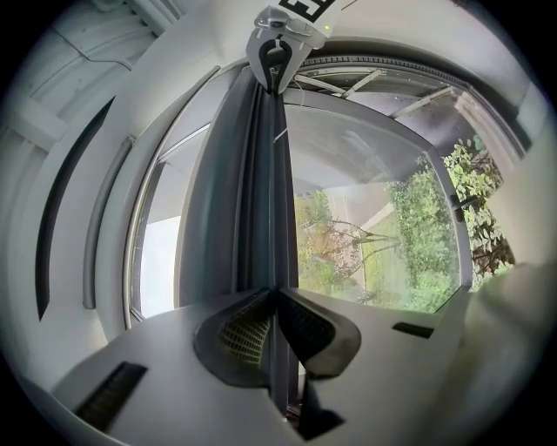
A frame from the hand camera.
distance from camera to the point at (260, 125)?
Approx. 15.0 cm.

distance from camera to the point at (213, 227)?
Approx. 10.8 cm.

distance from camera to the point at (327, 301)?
Approx. 7.3 cm.

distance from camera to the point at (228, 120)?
Approx. 13.8 cm.

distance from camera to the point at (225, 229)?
Approx. 11.1 cm.

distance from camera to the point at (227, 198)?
Approx. 11.7 cm.

